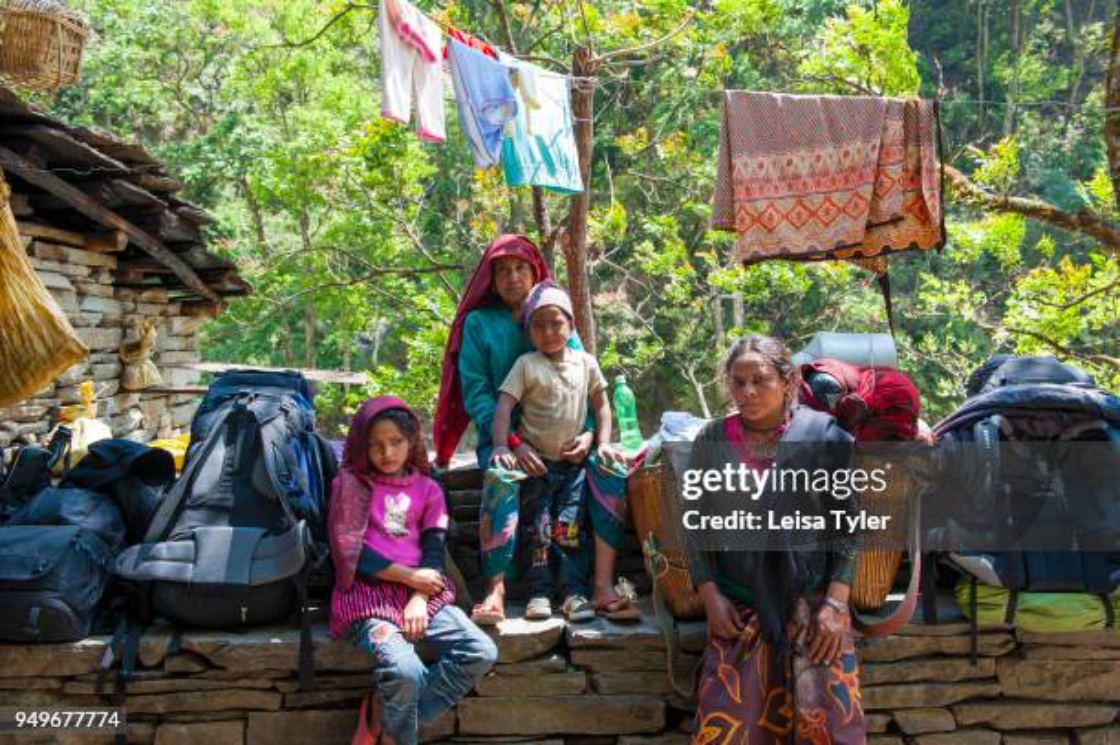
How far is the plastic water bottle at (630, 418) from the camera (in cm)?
365.4
